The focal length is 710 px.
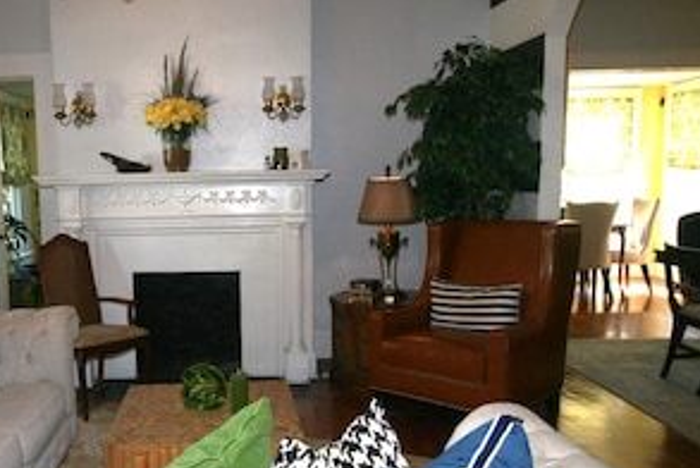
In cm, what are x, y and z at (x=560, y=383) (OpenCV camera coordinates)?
(105, 78, 387)

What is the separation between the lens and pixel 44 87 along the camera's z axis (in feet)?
14.6

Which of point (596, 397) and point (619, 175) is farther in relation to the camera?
point (619, 175)

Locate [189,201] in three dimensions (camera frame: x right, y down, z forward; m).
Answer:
(-1.00, -0.20, 4.27)

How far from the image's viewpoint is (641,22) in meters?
6.37

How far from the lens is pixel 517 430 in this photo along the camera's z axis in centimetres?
129

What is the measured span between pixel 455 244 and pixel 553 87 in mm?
991

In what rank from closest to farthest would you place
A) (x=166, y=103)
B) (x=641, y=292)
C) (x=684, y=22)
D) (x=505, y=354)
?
(x=505, y=354), (x=166, y=103), (x=684, y=22), (x=641, y=292)

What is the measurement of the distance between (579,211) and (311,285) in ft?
11.1

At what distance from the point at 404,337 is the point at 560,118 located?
1.51 metres

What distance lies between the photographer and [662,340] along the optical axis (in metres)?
5.72

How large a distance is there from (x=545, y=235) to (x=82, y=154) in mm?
2743

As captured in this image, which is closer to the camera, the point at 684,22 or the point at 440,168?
the point at 440,168

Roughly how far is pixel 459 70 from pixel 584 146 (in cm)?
505

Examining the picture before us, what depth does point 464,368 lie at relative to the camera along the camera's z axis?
11.5 feet

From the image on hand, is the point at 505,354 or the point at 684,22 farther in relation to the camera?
the point at 684,22

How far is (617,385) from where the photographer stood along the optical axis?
14.7 feet

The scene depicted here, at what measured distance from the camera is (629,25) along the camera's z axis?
6.36 m

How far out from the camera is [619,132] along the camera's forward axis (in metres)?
9.12

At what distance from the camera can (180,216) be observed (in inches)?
168

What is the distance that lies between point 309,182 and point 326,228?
0.58 m

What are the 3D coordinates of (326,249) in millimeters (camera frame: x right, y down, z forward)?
(-191, 114, 4895)

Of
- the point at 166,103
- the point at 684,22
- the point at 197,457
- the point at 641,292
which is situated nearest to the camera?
the point at 197,457
